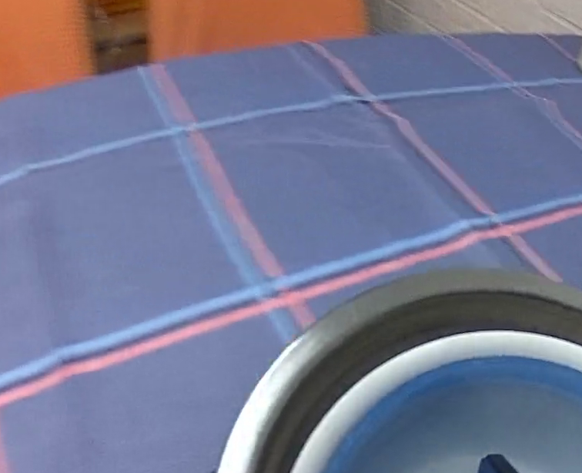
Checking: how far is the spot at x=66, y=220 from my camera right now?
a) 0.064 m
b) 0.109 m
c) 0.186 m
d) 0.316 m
d
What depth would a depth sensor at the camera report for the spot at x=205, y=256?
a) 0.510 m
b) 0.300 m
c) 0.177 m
b
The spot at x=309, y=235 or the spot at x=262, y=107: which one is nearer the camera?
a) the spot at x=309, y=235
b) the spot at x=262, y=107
a
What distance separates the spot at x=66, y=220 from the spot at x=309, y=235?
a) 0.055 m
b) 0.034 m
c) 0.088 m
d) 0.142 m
d
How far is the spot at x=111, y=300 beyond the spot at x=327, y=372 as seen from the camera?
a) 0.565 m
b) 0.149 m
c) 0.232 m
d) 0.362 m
b
